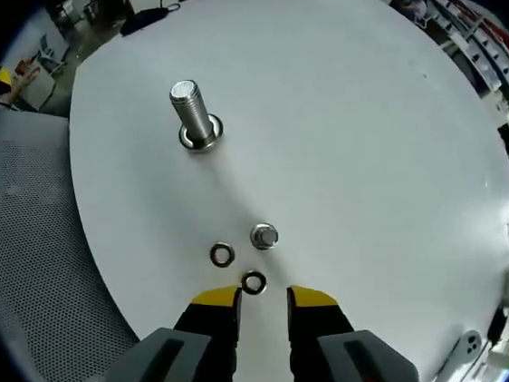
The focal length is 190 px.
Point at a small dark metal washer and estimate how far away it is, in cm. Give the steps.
Pixel: (220, 246)
Opposite edges: (213, 246), (230, 263)
Apparent size = sqrt((230 - 213)^2 + (263 - 246)^2) = 24 px
Real size: about 1.9 cm
Depth = focal length * real size / apparent size = 190 * 1.9 / 24 = 15.0 cm
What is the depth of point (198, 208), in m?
0.147
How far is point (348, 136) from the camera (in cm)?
16.3
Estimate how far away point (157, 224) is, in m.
0.144
